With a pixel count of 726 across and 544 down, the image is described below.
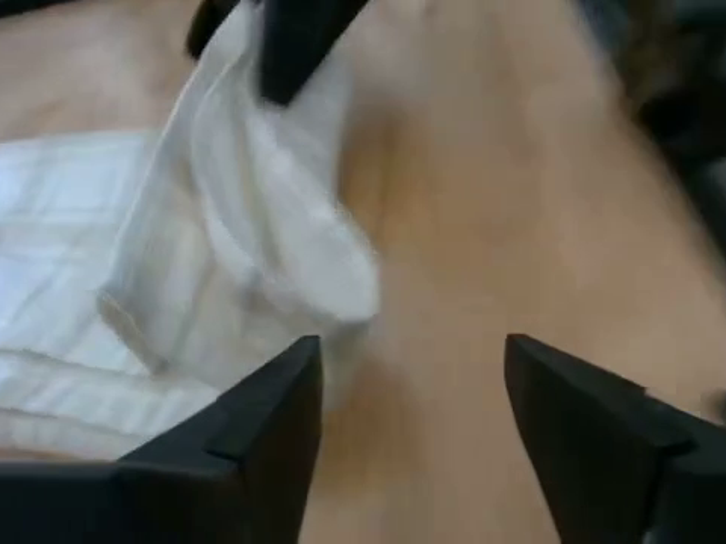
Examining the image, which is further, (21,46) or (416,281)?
(21,46)

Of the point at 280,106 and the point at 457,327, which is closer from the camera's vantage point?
the point at 457,327

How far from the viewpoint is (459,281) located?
0.18m

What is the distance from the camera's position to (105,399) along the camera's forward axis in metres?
0.18

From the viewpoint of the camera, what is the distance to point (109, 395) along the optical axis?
179mm

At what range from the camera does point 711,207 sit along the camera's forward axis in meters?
0.18

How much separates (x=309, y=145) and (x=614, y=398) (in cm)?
16.3

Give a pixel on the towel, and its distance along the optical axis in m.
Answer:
[58, 272], 0.230 m

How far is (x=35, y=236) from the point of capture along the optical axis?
255 mm

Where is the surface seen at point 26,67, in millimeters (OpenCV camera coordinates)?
(-320, -195, 464)

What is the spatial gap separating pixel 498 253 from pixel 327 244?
6.8cm

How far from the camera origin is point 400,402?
156 millimetres

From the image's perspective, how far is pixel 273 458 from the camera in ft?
0.23

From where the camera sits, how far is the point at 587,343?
156mm

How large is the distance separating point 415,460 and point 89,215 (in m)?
0.21

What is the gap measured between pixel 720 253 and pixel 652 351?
1.97 inches

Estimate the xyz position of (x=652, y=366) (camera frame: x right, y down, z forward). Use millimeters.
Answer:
(88, 29, 146)

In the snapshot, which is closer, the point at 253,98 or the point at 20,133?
the point at 253,98
